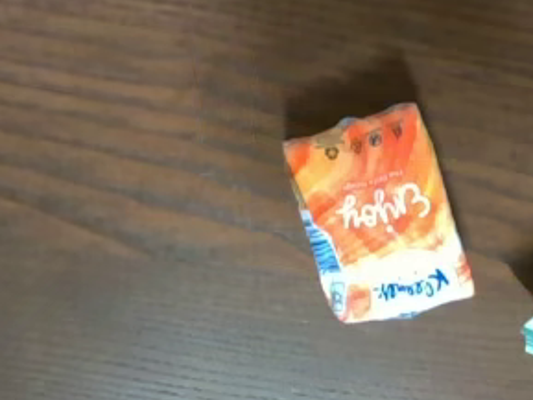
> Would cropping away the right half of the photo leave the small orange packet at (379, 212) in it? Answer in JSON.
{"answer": "no"}
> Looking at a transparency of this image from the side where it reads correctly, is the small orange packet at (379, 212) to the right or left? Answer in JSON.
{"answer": "right"}
